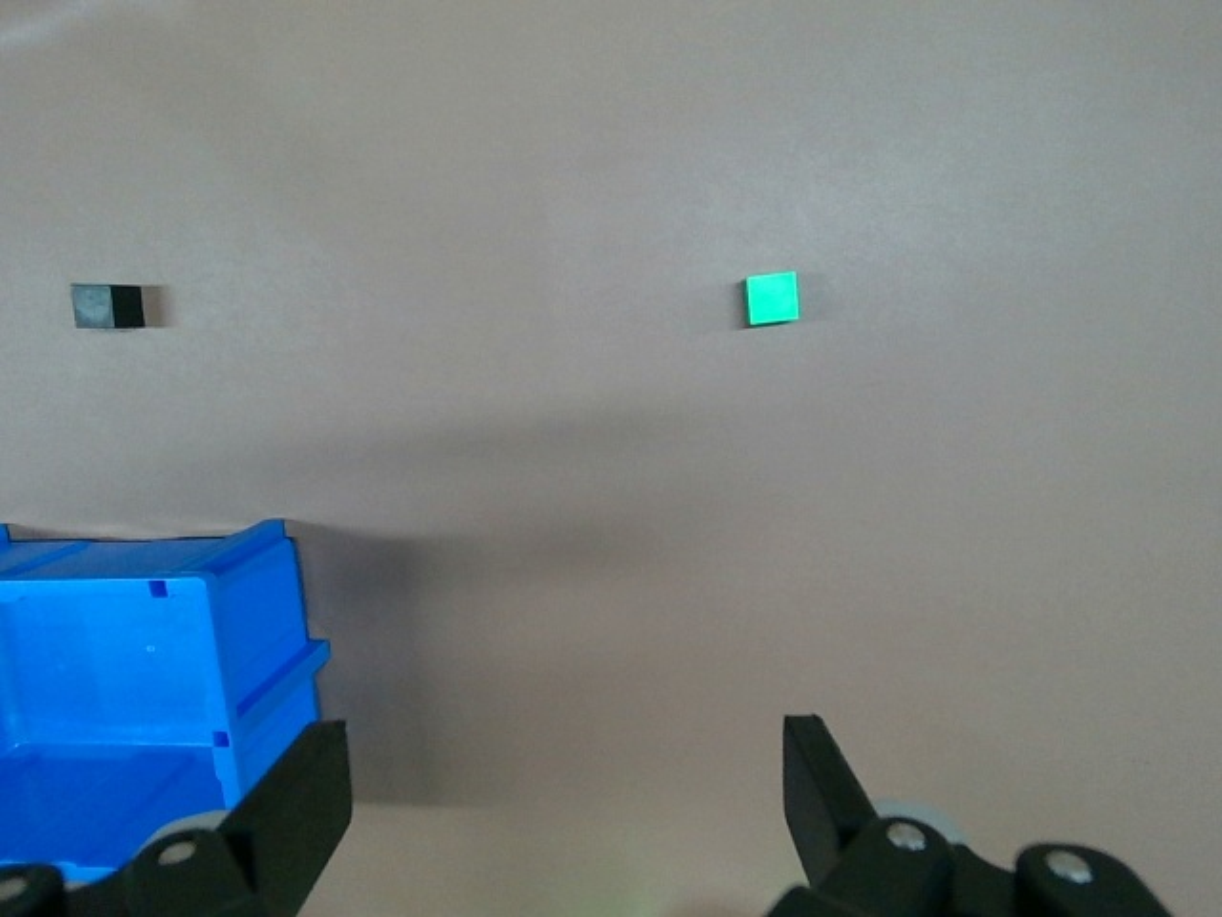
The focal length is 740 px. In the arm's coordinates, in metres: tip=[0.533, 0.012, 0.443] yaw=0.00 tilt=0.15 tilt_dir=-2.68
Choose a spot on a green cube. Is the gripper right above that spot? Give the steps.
Green cube: pixel (774, 304)
Where the gripper would land: (672, 433)
Error right in the image ≈ 0.076 m
Error up in the image ≈ 0.102 m
Image right, in the arm's axes = (cos(yaw), sin(yaw)) = (cos(0.00), sin(0.00)) = (1.000, 0.000)
Image up, in the arm's axes = (-sin(yaw), cos(yaw)) = (0.000, 1.000)
Move = error right × image right + error up × image up = 0.076 × (1.000, 0.000) + 0.102 × (0.000, 1.000) = (0.076, 0.102) m
Goal = tip + move = (0.533, 0.012) + (0.076, 0.102) = (0.609, 0.114) m
Distance to move = √(0.076² + 0.102²) = 0.127 m
Lined up (within 0.02 m)? 0.127 ≥ 0.02, so no
